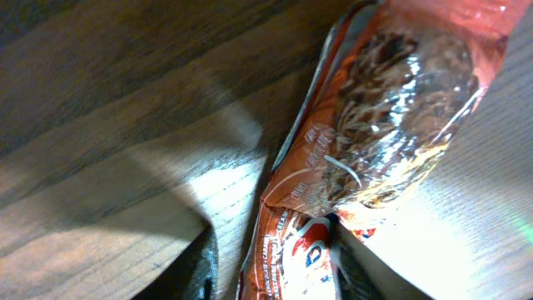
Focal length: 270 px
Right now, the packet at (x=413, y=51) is 74 millimetres from the gripper tips.
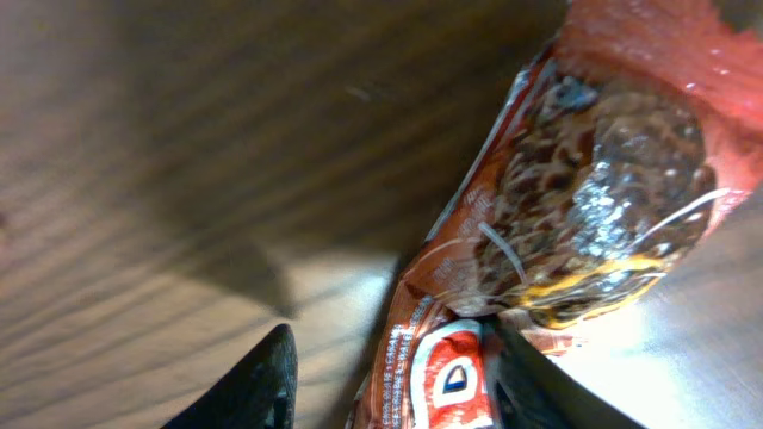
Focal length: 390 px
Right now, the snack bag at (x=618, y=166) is 66 millimetres from the gripper tips.
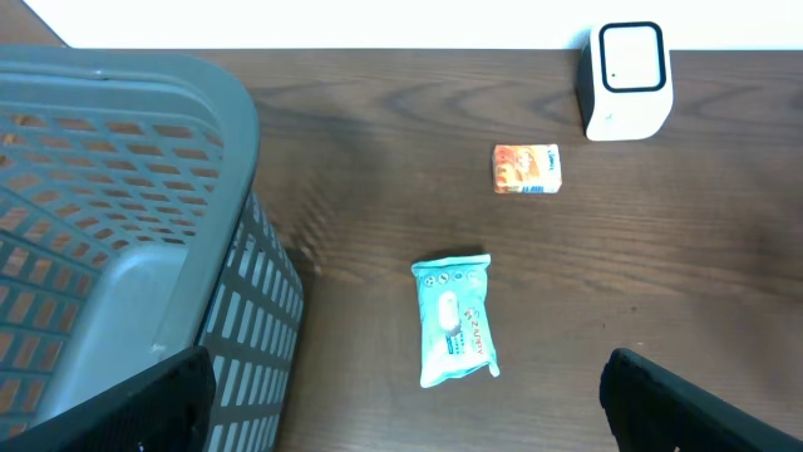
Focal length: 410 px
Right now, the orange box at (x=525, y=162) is 422 millimetres from the gripper tips.
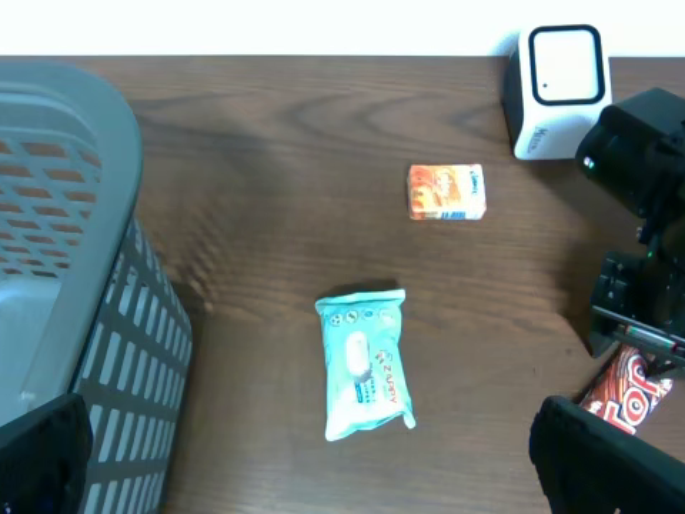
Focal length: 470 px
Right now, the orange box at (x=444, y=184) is 422 millimetres from the gripper tips.
